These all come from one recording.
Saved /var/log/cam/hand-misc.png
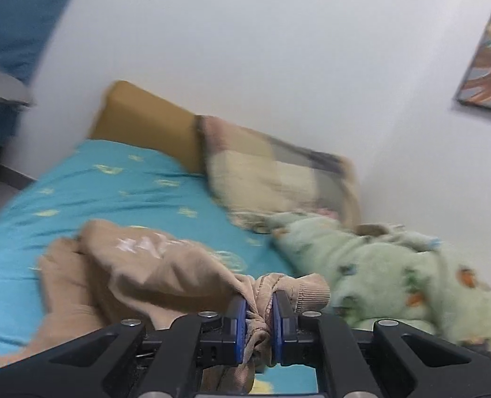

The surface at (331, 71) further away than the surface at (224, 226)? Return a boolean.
True

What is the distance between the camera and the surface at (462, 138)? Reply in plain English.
The estimated depth of the surface at (462, 138) from the camera is 110.4 cm.

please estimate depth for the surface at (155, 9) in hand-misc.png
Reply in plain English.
Measured from the camera, the surface at (155, 9) in hand-misc.png is 112.9 cm away.

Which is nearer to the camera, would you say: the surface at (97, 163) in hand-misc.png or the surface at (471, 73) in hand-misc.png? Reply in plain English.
Of the surface at (97, 163) in hand-misc.png and the surface at (471, 73) in hand-misc.png, the camera is closer to the surface at (97, 163) in hand-misc.png.

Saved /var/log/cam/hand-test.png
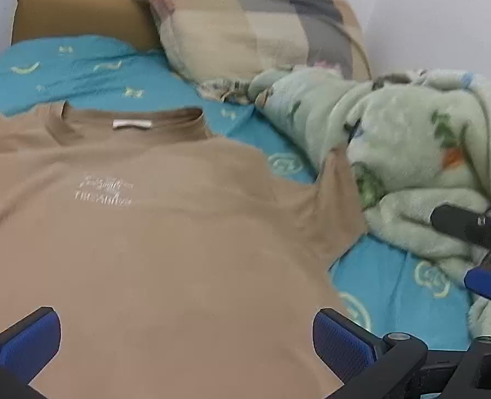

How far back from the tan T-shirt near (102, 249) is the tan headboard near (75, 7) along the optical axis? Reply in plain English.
The camera's distance to the tan headboard near (75, 7) is greater than its distance to the tan T-shirt near (102, 249) by 57.8 cm.

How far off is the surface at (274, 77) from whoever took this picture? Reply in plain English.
From where the picture was taken, the surface at (274, 77) is about 84.6 cm away.

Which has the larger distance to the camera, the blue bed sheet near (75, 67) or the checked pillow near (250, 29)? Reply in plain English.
Between the blue bed sheet near (75, 67) and the checked pillow near (250, 29), the object deeper in the scene is the checked pillow.

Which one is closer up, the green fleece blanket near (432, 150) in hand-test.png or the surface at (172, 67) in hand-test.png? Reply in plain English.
Of the green fleece blanket near (432, 150) in hand-test.png and the surface at (172, 67) in hand-test.png, the shallower in depth is the green fleece blanket near (432, 150) in hand-test.png.

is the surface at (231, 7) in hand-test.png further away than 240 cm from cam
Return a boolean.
False

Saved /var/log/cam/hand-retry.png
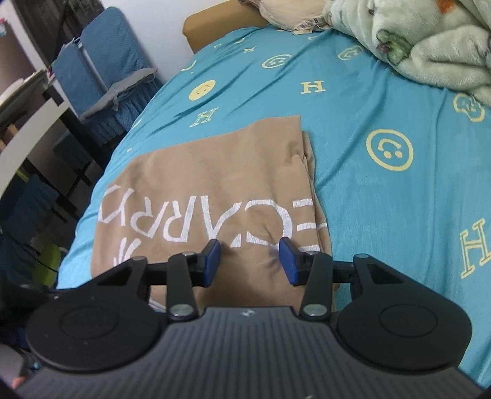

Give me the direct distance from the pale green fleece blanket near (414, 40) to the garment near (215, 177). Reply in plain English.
The distance from the pale green fleece blanket near (414, 40) to the garment near (215, 177) is 38.5 cm.

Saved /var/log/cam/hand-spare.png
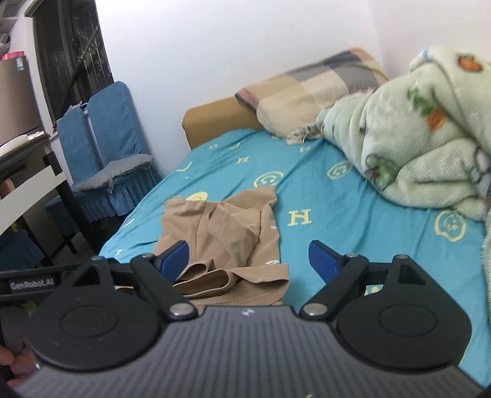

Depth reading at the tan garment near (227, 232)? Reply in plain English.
Judging by eye, the tan garment near (227, 232) is 33.0 cm from the camera.

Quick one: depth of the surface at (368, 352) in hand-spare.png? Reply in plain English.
The surface at (368, 352) in hand-spare.png appears at a camera distance of 3.7 cm.

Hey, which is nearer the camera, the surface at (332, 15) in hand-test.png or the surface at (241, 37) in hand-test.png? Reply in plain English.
Comparing the surface at (332, 15) in hand-test.png with the surface at (241, 37) in hand-test.png, the nearer to the camera is the surface at (241, 37) in hand-test.png.

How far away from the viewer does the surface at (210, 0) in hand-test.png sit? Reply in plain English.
The surface at (210, 0) in hand-test.png sits 96.0 cm from the camera.

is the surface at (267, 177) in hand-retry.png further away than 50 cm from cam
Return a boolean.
False

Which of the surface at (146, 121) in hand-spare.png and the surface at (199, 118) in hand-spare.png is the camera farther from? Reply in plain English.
Of the surface at (146, 121) in hand-spare.png and the surface at (199, 118) in hand-spare.png, the one farther from the camera is the surface at (146, 121) in hand-spare.png.

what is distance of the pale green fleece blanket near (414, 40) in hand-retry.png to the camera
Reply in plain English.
In camera coordinates, the pale green fleece blanket near (414, 40) in hand-retry.png has a depth of 23.7 cm.

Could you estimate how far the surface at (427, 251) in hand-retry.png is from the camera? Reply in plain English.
The camera sees the surface at (427, 251) in hand-retry.png at a depth of 14.6 cm.

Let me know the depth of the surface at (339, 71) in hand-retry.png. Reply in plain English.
Judging by eye, the surface at (339, 71) in hand-retry.png is 38.1 cm from the camera.

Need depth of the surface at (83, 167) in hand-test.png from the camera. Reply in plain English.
The distance between the lens and the surface at (83, 167) in hand-test.png is 44.6 cm.

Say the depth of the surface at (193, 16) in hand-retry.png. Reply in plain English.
Relative to the camera, the surface at (193, 16) in hand-retry.png sits at a depth of 85.4 cm.

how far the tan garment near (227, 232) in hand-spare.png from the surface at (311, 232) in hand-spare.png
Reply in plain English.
The distance of the tan garment near (227, 232) in hand-spare.png from the surface at (311, 232) in hand-spare.png is about 13.5 cm.

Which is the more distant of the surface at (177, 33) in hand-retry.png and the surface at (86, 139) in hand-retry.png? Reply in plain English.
Of the surface at (177, 33) in hand-retry.png and the surface at (86, 139) in hand-retry.png, the more distant from the viewpoint is the surface at (177, 33) in hand-retry.png.

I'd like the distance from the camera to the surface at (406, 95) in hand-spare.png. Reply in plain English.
The surface at (406, 95) in hand-spare.png lies at roughly 29.5 cm from the camera.

